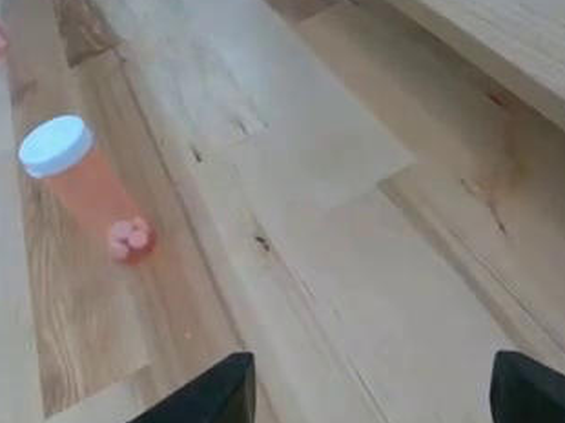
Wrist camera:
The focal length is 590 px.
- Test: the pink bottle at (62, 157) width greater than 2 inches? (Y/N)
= N
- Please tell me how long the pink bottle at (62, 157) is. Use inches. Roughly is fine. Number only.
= 3
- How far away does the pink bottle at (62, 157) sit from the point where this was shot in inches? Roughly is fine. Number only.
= 8
